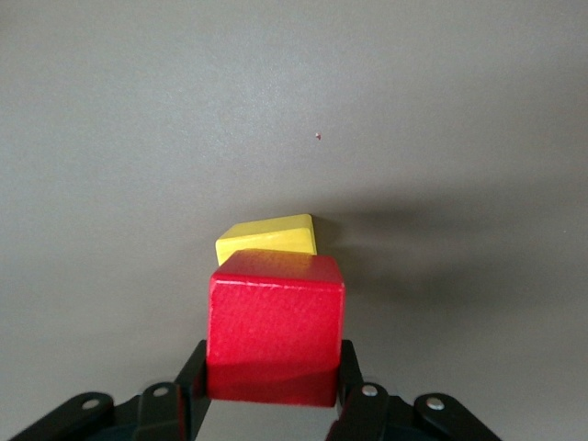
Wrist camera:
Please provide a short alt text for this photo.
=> A black gripper has a red block between its jaws, with a yellow block behind it on a plain grey surface.
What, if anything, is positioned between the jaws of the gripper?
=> A red block
Estimate depth: the point at 398,392.
=> About 24.3 centimeters.
Checking: how far is the yellow cube near 268,236 from my camera right now?
=> That's 18.6 centimeters.
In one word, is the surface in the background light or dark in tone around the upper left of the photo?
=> Light
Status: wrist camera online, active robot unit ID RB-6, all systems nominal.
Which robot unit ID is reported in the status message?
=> RB-6
please estimate depth for the red block near 276,326
=> 13.1 centimeters from the camera.
